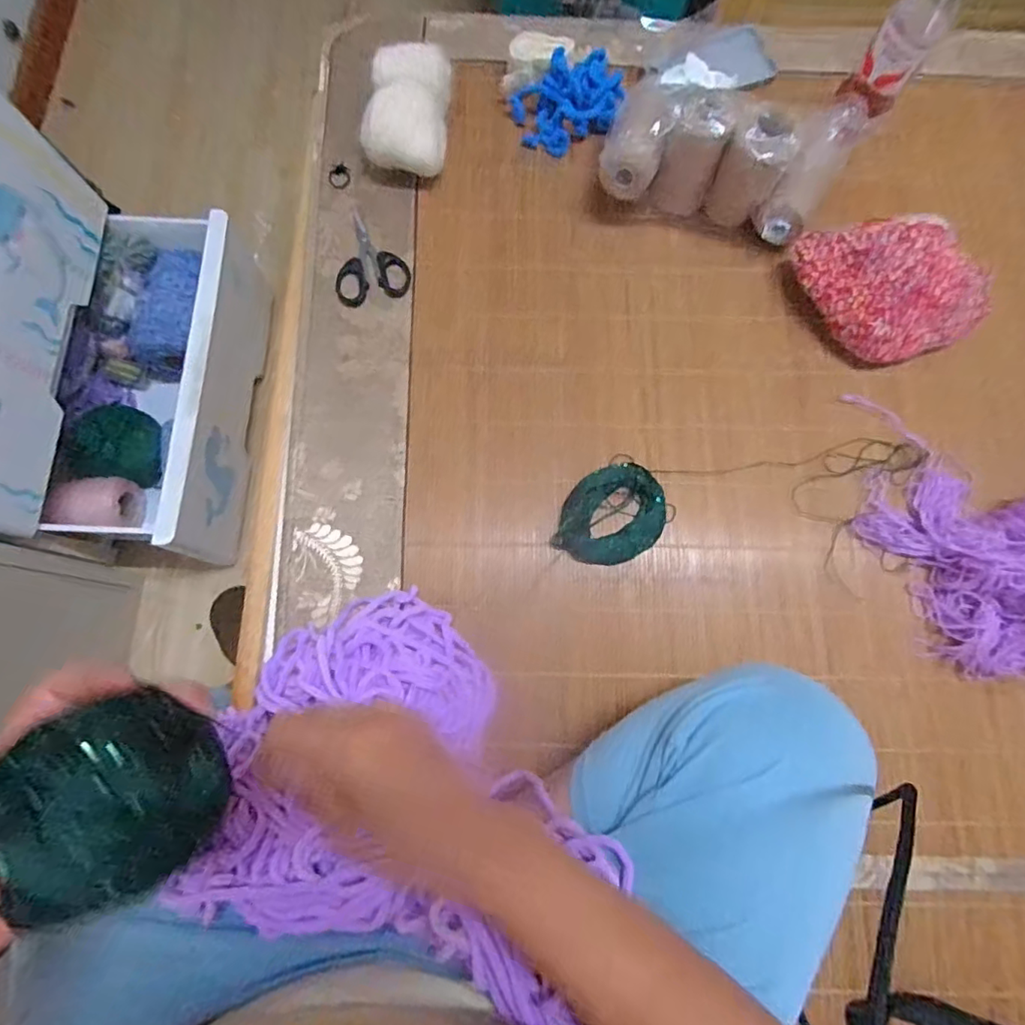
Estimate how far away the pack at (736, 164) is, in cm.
55.4
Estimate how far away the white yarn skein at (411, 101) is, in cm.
59.1
